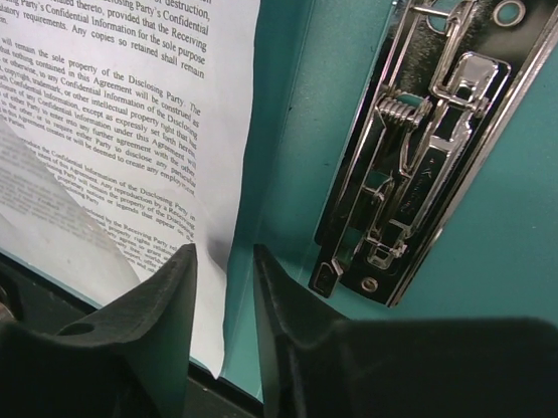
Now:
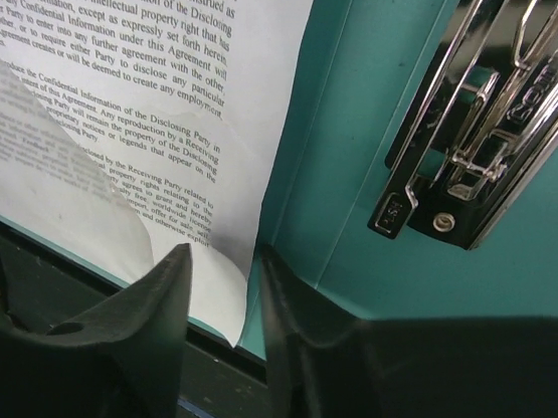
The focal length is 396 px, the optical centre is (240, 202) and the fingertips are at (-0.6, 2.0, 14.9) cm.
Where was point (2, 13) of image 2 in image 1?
[23, 106]
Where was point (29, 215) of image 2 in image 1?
[42, 259]
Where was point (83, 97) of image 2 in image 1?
[87, 171]
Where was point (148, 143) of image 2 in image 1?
[139, 208]
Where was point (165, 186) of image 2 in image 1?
[154, 242]
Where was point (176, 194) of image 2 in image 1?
[163, 249]
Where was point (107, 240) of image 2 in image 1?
[107, 283]
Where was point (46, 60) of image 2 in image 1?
[57, 142]
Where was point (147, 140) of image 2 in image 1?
[138, 206]
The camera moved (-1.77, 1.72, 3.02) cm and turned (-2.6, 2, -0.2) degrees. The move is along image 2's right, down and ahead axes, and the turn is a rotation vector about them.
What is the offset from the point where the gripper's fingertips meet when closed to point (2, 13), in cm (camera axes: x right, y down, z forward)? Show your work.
Same point in image 1: (23, 106)
Lens distortion: small
Without the rotation = (23, 106) rotated by (2.6, -2, 0.2) degrees = (2, 84)
Parallax in y = 84 - 13 = 71 px
Pixels from centre = 84 - 202 = -118 px
Depth = (focal length * move down - pixels from centre * move ahead) / parallax = (396 * 1.72 - (-118) * 3.02) / 71 = (681.12 - (-356.36)) / 71 = 1037.48 / 71 = 14.6 cm
Right of the camera: about -8.9 cm
Down from the camera: about -7.1 cm
Offset = (right, down, depth) - fingertips = (-8.9, -7.1, 14.6) - (-0.6, 2.0, 14.9) = (-8.3, -9.1, -0.3) cm
Between the fingers? no
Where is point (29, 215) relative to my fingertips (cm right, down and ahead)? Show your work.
Same point in image 1: (42, 259)
Lens distortion: small
Without the rotation = (42, 259) rotated by (2.6, -2, 0.2) degrees = (25, 241)
Parallax in y = 241 - 215 = 26 px
Pixels from centre = 241 - 202 = 39 px
Depth = (focal length * move down - pixels from centre * move ahead) / parallax = (396 * 1.72 - 39 * 3.02) / 26 = (681.12 - 117.78) / 26 = 563.34 / 26 = 21.7 cm
Right of the camera = (x - centre x) * depth / focal length = (29 - 240) * 21.7 / 396 = -11.6 cm
Down from the camera = (y - centre y) * depth / focal length = (215 - 202) * 21.7 / 396 = 0.7 cm
Offset = (right, down, depth) - fingertips = (-11.6, 0.7, 21.7) - (-0.6, 2.0, 14.9) = (-11.0, -1.3, 6.8) cm
Between the fingers? no
